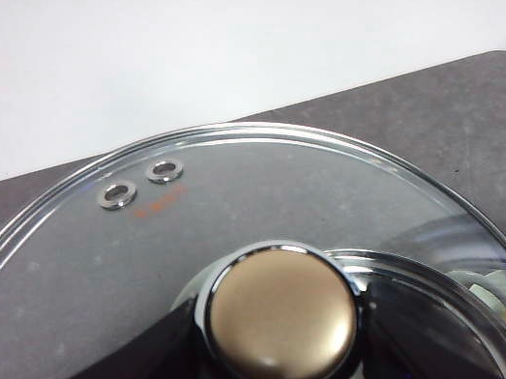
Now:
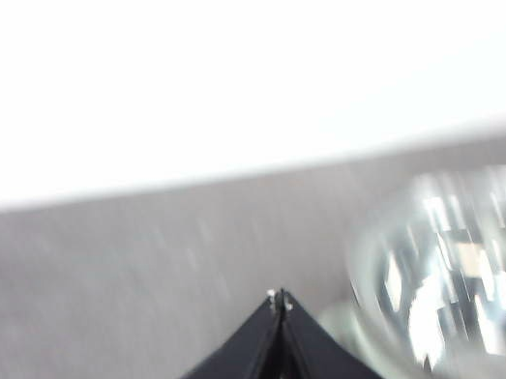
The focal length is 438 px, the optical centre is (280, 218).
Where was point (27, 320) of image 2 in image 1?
out of view
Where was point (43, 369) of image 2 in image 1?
out of view
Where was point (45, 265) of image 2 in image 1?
out of view
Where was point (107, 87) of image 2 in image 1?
out of view
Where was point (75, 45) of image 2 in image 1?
out of view
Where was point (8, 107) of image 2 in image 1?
out of view
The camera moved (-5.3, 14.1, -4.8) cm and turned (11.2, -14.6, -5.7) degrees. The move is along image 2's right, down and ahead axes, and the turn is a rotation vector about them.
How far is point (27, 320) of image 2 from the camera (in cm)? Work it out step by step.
Same point in image 1: out of view, so can't triangulate
Estimated depth ≈ 51.9 cm
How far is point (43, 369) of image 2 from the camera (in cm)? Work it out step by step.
Same point in image 1: out of view, so can't triangulate
Estimated depth ≈ 45.1 cm
